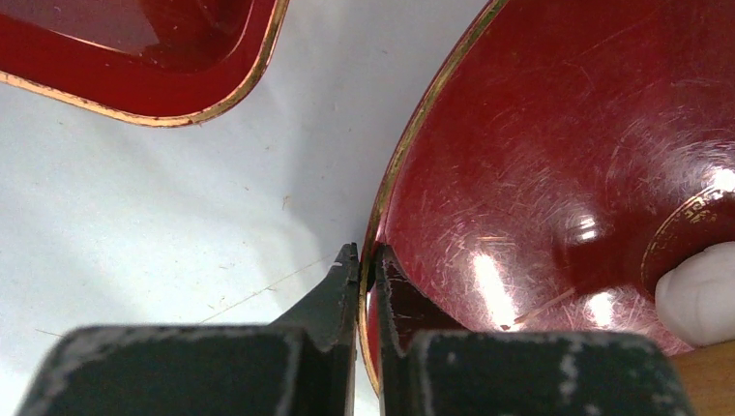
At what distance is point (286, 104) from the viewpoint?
12.4 centimetres

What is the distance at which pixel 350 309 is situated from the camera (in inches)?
3.57

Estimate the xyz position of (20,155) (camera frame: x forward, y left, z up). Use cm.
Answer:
(12.7, 10.5, 1.6)

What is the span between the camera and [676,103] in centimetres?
13.0

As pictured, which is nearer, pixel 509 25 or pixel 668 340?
pixel 509 25

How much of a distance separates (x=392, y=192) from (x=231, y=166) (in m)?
0.052

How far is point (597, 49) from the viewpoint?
0.390ft

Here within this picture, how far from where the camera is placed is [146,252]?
149 millimetres

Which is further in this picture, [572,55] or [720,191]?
[720,191]

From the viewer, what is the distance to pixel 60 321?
0.538ft

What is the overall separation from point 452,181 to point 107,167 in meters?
0.110

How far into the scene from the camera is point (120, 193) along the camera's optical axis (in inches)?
5.35

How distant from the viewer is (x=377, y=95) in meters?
0.125

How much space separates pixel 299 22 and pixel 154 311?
123 millimetres

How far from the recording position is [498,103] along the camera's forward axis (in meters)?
0.124

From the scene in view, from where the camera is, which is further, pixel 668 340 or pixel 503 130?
pixel 668 340

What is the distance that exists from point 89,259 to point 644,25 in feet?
0.641

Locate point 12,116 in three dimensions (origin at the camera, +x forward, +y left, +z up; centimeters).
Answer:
(12.0, 10.3, 2.6)

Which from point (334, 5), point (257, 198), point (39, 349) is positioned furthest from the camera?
point (39, 349)

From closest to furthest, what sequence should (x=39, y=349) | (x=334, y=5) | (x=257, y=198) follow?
(x=334, y=5)
(x=257, y=198)
(x=39, y=349)

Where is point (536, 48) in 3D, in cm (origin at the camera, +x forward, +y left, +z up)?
(11.7, -4.9, 4.6)

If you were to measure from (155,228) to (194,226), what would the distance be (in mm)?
14

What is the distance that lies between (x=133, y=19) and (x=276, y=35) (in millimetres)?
43
